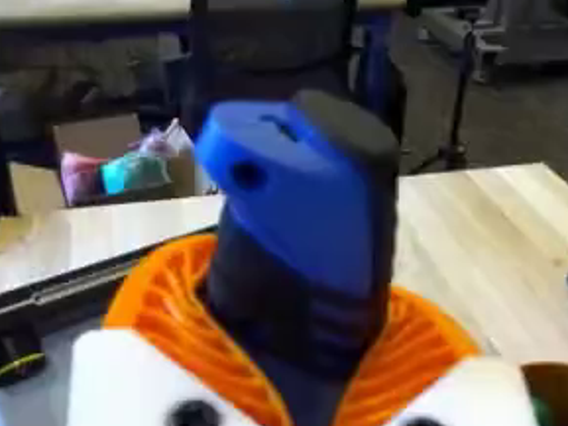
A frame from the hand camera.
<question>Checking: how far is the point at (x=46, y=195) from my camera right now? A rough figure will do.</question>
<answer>116 cm</answer>
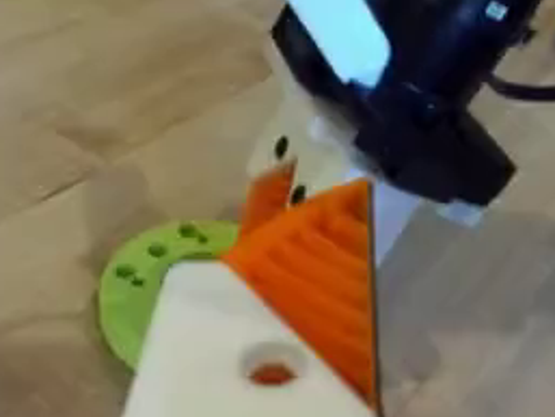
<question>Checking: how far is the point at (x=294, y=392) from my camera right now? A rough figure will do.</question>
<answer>11 cm</answer>
